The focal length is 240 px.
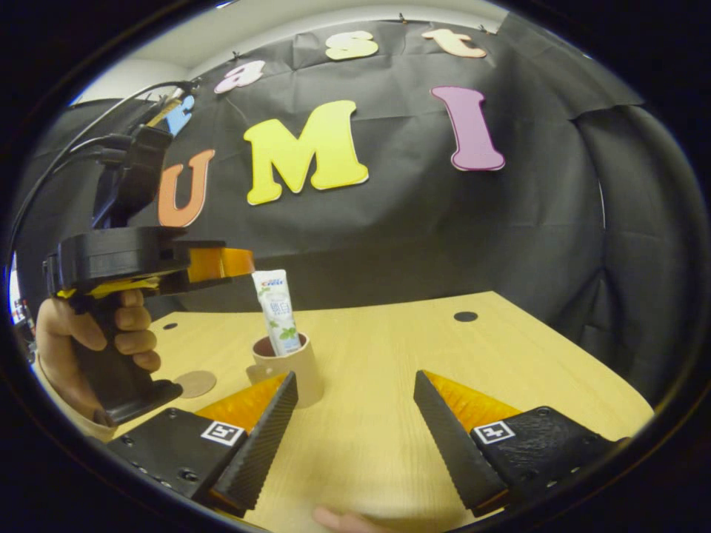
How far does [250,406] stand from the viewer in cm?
9.0

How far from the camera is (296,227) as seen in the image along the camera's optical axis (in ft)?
1.95

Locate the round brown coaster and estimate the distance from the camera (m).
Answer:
(195,383), 0.291 m

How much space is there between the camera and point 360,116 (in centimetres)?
52.2

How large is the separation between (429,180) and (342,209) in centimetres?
22.8

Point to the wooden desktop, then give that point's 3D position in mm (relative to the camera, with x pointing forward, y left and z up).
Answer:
(385, 414), at (227, -35, -198)

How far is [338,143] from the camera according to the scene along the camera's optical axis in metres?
0.55

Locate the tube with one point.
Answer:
(278, 314)

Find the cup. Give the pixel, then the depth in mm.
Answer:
(305, 373), 251 mm

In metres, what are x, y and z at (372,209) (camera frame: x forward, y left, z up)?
(0.555, -0.042, 0.155)

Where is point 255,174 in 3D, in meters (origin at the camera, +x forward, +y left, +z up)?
(0.593, 0.288, 0.303)

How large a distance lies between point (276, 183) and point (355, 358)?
1.736ft

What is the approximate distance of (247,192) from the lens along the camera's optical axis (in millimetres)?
603

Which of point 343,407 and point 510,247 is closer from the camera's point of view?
point 343,407

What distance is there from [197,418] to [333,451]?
0.622 ft

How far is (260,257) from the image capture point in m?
0.62

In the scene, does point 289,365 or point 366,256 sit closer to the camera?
point 289,365

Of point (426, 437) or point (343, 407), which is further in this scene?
point (343, 407)

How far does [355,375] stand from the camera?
0.32 meters

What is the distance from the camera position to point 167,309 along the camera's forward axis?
2.414ft

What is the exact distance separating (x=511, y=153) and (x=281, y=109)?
2.218ft
